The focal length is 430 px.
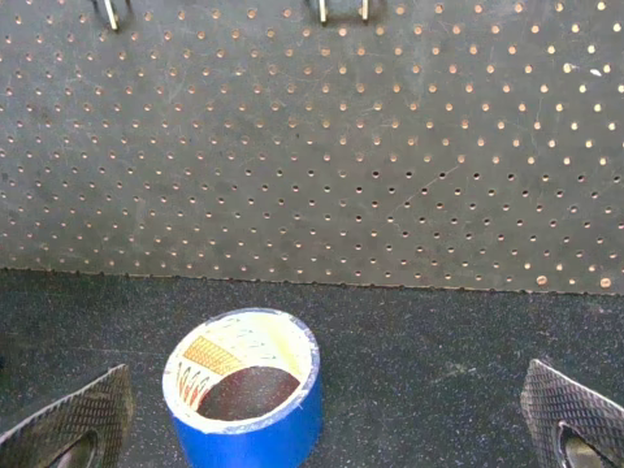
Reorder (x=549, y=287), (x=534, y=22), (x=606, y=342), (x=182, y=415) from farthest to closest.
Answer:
(x=549, y=287), (x=606, y=342), (x=534, y=22), (x=182, y=415)

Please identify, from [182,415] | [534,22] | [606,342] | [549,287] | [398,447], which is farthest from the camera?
[549,287]

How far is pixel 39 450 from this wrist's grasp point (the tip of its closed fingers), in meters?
0.056

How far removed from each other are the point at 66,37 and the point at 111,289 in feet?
0.691

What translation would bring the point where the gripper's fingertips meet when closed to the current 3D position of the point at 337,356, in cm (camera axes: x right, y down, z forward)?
(1.5, 5.7, 20.8)

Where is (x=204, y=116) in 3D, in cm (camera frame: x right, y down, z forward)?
(-8.3, -9.2, 33.6)

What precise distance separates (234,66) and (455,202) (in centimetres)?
19.7

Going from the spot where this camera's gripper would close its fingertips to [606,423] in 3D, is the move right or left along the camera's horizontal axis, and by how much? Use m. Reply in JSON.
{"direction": "right", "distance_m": 0.046}

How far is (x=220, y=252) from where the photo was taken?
1.269 feet

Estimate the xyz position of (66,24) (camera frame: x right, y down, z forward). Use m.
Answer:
(-0.182, -0.156, 0.323)

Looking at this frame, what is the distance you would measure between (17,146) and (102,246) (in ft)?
0.356

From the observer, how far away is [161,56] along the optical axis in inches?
12.70

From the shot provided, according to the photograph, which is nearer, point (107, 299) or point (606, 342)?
point (606, 342)

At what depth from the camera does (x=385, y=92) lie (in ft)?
1.009

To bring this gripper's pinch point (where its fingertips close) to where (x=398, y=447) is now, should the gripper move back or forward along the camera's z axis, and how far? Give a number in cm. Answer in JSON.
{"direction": "forward", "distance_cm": 14.4}

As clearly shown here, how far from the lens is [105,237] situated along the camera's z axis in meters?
0.400

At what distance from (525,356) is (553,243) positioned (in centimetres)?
9.8

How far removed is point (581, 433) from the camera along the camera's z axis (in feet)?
0.245

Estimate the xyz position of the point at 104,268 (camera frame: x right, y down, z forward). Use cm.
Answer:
(-19.9, 3.3, 41.5)

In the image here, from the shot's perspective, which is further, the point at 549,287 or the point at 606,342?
the point at 549,287

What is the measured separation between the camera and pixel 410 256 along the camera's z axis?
35.9cm

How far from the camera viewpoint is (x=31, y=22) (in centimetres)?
32.8

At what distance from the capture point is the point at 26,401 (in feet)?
0.952

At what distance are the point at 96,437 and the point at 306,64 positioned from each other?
0.280m

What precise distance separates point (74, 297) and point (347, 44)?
1.040ft

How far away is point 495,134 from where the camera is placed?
30.7cm

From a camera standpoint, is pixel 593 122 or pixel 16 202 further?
pixel 16 202
